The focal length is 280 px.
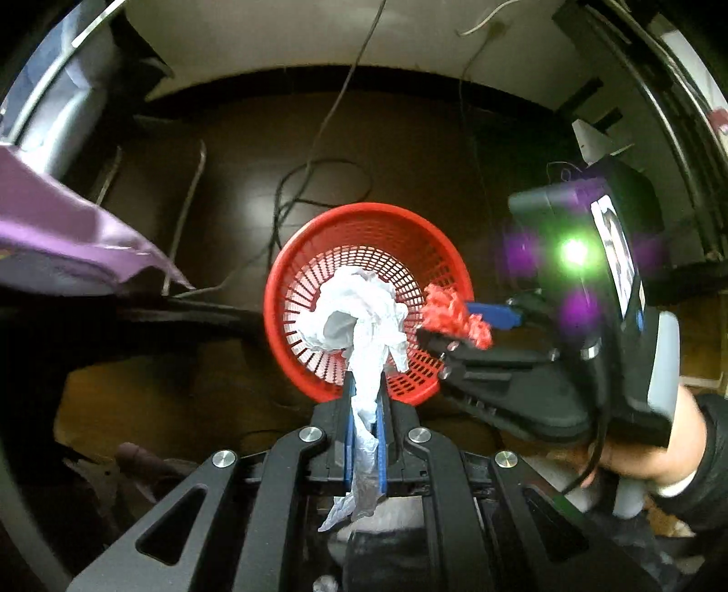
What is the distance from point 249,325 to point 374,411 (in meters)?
0.537

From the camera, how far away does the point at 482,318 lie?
203 millimetres

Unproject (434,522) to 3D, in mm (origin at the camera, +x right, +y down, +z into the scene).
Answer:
(16, 49, 49)

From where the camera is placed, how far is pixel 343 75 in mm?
637

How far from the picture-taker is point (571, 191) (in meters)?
0.066

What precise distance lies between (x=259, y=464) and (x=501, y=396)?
0.098 metres

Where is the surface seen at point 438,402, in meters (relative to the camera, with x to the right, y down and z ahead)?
(0.189, 0.241, 0.685)

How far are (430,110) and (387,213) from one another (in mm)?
768

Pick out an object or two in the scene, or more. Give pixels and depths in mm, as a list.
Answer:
- crumpled white plastic bag (359, 313): 132 mm

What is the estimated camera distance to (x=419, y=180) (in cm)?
72.1

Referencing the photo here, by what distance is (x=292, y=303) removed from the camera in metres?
0.288

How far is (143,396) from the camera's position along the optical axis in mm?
586

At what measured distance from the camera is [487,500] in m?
0.061

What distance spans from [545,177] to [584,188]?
3.158 ft

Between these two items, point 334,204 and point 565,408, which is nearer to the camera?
point 565,408

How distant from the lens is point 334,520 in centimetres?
12.2

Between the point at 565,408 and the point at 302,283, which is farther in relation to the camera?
the point at 302,283

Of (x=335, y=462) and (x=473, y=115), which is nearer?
(x=335, y=462)
